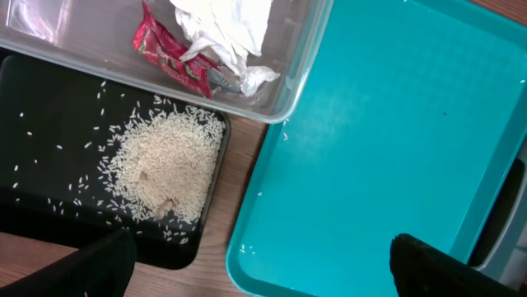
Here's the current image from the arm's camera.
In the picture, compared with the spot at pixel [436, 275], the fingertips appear higher.
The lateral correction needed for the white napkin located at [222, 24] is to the left.
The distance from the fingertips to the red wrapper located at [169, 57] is 20.5 centimetres.
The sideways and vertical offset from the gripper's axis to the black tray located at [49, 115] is 24.3 centimetres to the left and 2.5 centimetres down.
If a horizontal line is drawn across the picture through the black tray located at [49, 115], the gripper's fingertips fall below it.
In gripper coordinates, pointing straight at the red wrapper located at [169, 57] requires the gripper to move up.
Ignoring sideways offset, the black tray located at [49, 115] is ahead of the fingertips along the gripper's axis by 21.2 centimetres.
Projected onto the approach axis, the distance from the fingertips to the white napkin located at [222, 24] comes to 21.0 centimetres.
